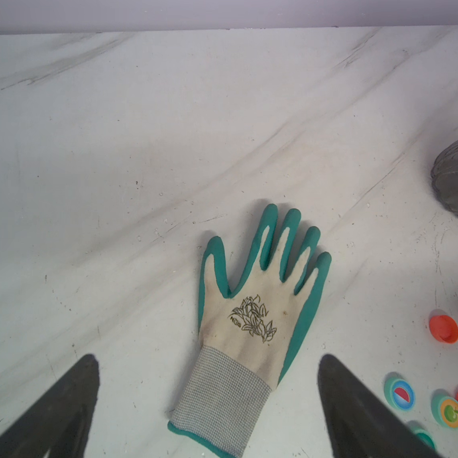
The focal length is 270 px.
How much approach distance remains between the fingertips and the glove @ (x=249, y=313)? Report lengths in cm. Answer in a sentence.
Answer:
Along the tool axis, the glove @ (x=249, y=313) sits beyond the tool tip by 13 cm.
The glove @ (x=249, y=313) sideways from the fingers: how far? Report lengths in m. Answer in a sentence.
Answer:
To line the gripper up with the glove @ (x=249, y=313), it needs to move 0.04 m right.
